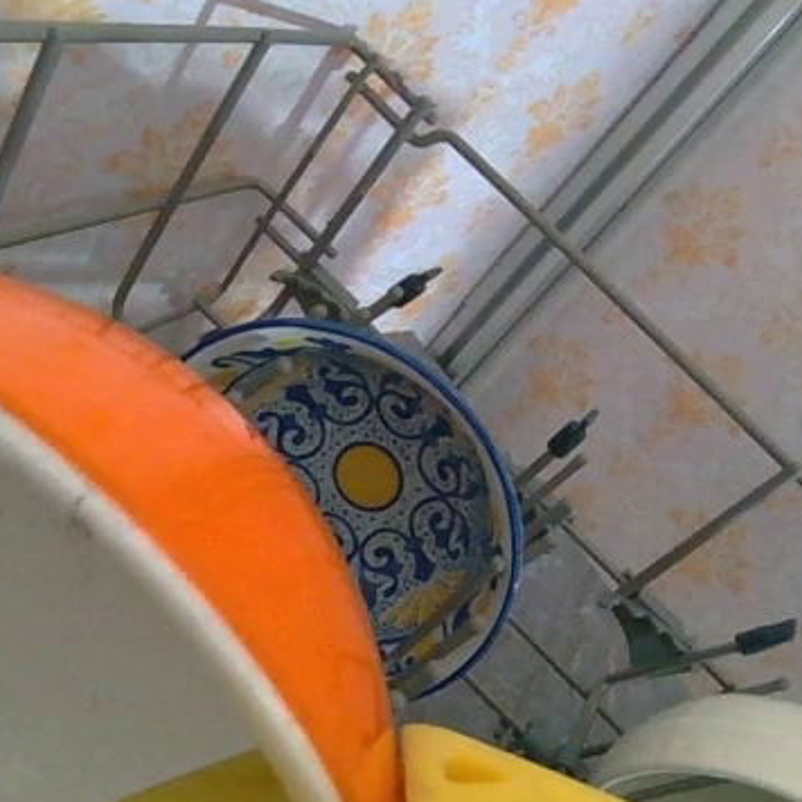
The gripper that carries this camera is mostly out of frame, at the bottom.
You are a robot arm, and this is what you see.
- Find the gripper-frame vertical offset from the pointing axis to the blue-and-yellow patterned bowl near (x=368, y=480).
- Down by 2.8 in
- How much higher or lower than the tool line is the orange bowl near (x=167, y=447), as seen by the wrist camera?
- Up by 1.6 in
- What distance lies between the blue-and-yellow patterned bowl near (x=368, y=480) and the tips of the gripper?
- 8.1 in
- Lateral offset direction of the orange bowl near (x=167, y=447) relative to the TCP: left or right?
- Left
